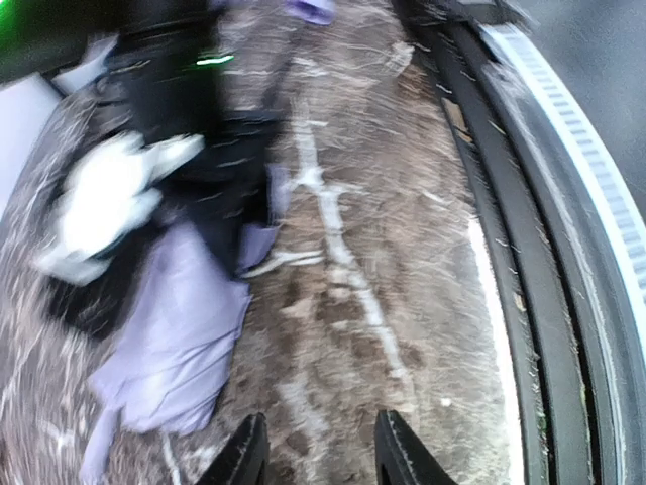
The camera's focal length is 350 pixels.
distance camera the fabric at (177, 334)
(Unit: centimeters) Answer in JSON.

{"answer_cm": 17.1}

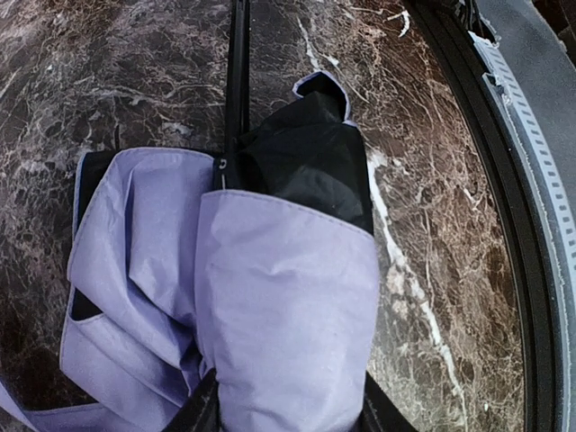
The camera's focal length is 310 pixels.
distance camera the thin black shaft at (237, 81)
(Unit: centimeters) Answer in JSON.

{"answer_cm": 15.6}

